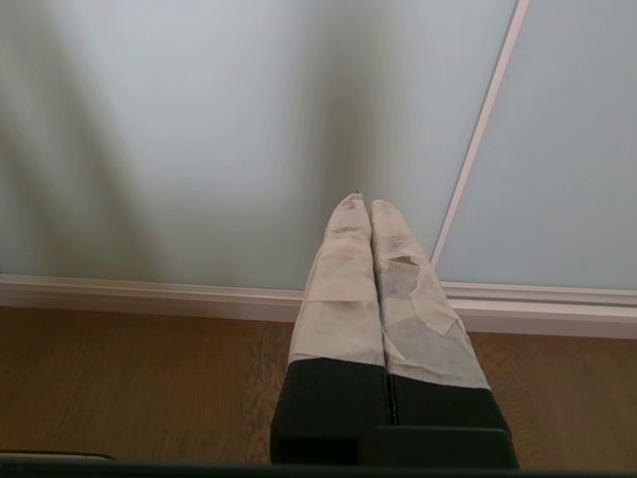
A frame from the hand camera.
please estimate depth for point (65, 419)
Along the camera's viewing axis, point (65, 419) is 75.7 centimeters out.
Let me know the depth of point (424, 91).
The z-distance from the camera to point (424, 91) is 54.3 centimeters.
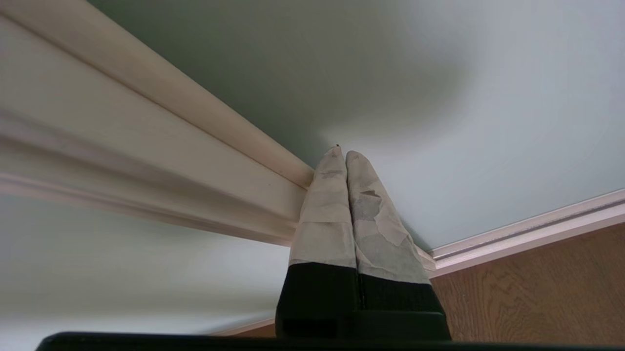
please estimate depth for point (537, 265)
Along the camera's viewing axis, point (537, 265) is 70.4 centimeters out.
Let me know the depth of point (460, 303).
The z-distance from the camera to point (460, 303) is 73.0 centimeters.
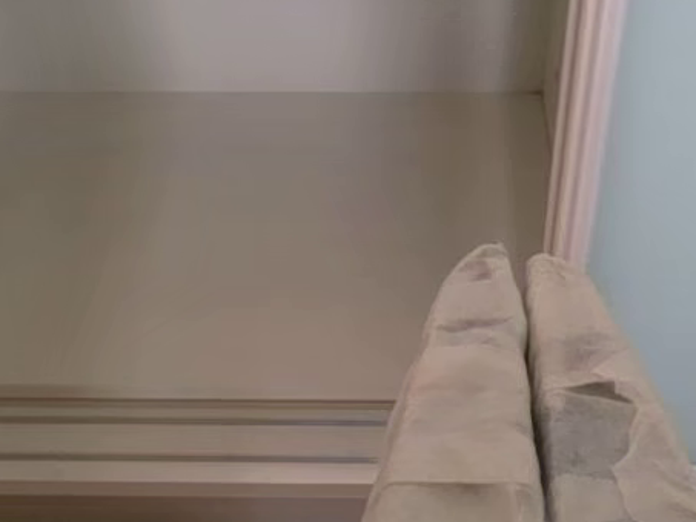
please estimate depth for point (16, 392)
Along the camera's viewing axis, point (16, 392) is 93.4 centimeters out.
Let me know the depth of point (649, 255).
The z-distance from the camera to point (649, 255) is 66.9 centimeters.
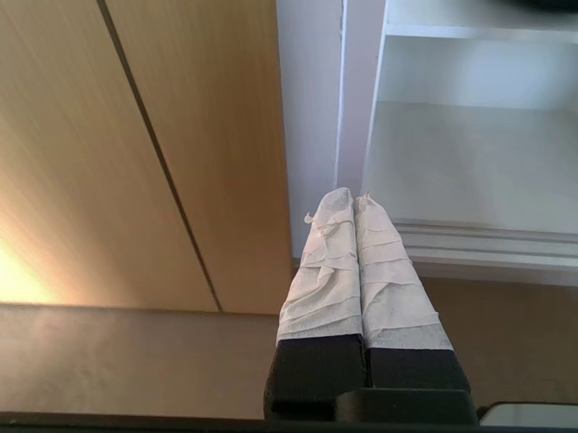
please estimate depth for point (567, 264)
Along the camera's viewing axis, point (567, 264) is 83.2 centimeters out.
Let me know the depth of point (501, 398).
The z-distance from the camera to point (501, 398) is 73.1 centimeters.
